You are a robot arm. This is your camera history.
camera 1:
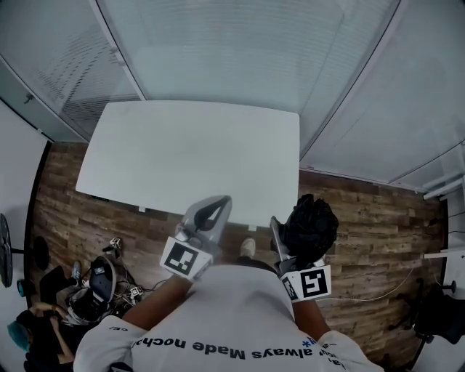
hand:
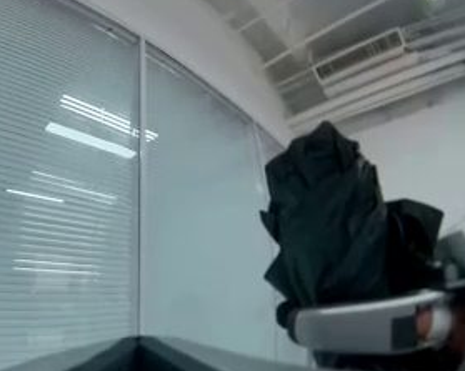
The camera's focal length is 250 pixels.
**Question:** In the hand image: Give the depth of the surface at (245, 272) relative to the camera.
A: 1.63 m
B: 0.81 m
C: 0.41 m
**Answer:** A

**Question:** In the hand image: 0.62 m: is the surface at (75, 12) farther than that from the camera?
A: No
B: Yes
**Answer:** B

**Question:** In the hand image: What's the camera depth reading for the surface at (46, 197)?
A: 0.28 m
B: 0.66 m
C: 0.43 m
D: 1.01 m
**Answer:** B

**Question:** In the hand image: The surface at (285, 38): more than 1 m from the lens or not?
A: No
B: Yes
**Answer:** B

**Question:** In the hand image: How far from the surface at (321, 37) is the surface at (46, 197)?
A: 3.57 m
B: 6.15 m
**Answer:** A

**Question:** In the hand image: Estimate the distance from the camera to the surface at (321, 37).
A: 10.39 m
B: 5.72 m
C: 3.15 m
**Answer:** C

